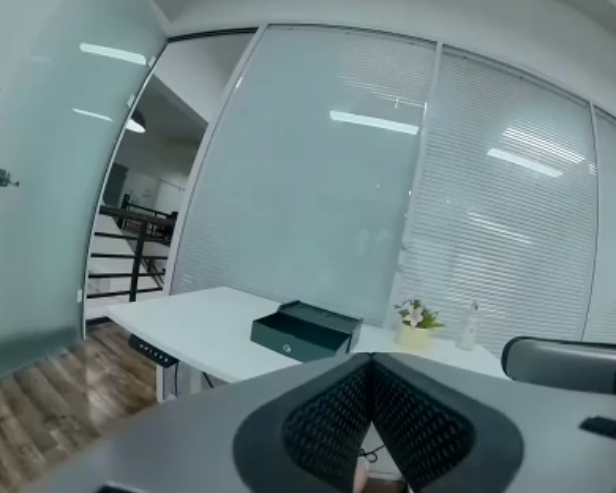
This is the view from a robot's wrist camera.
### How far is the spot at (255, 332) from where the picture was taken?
66 centimetres.

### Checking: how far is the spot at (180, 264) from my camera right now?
134 centimetres.

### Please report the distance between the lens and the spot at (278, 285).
117 centimetres.

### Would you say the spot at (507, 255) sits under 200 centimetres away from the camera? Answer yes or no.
Yes.

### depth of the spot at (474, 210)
94 centimetres.

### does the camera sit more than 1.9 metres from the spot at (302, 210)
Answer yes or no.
No.

